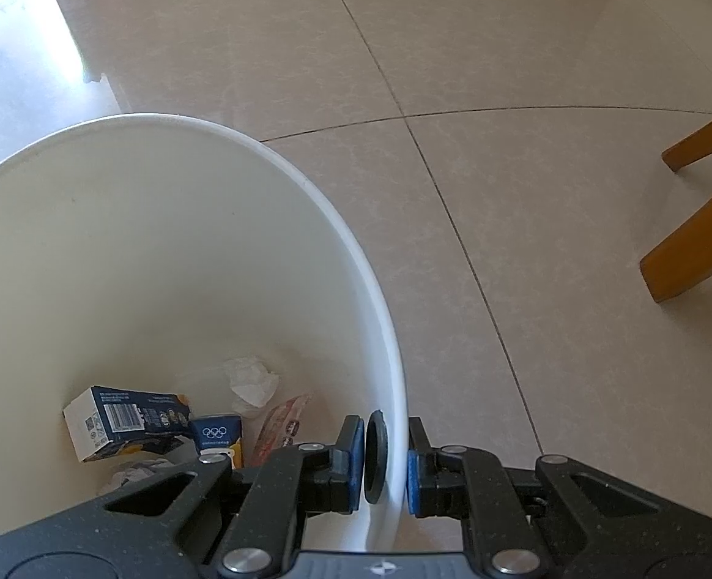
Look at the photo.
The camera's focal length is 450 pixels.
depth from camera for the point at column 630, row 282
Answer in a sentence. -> Relative to the camera, the point at column 630, row 282 sits at a depth of 448 millimetres.
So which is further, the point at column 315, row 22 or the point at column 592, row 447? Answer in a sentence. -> Checking the point at column 315, row 22 against the point at column 592, row 447, the farther from the camera turns out to be the point at column 315, row 22.
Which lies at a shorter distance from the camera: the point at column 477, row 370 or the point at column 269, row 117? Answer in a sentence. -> The nearer to the camera, of the point at column 477, row 370 and the point at column 269, row 117, is the point at column 477, row 370.
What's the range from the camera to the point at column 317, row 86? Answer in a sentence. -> From the viewpoint of this photo, the point at column 317, row 86 is 540 millimetres away.
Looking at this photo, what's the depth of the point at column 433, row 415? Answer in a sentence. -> The camera is separated from the point at column 433, row 415 by 383 millimetres.
